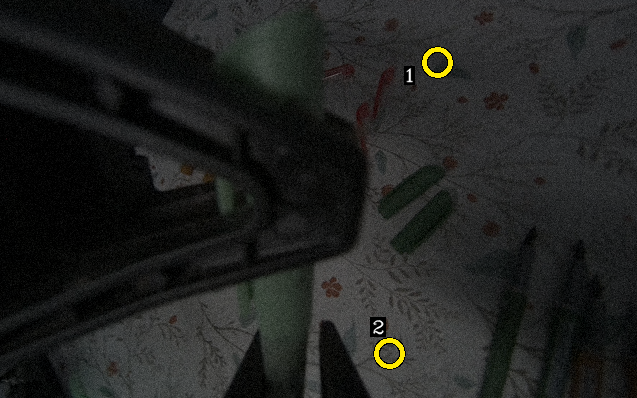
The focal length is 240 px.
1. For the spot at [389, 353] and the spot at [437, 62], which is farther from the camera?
spot at [437, 62]
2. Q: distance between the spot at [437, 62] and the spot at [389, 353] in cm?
24.0
